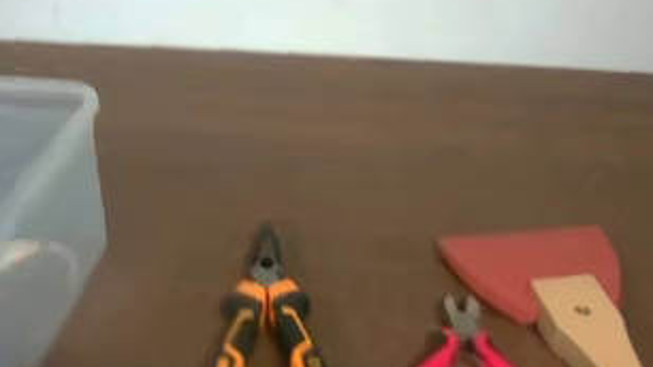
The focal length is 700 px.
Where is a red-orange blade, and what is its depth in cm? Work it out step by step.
Pixel: (504, 259)
Edges: (466, 281), (617, 270)
Apparent span = sqrt((617 - 466)^2 + (281 - 270)^2) = 151 px
Real span: about 8.1 cm
Distance from the camera = focal length * real span / apparent span = 700 * 8.1 / 151 = 37.5 cm
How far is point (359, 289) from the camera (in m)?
0.377
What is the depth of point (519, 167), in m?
0.473
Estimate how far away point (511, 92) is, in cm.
56.4
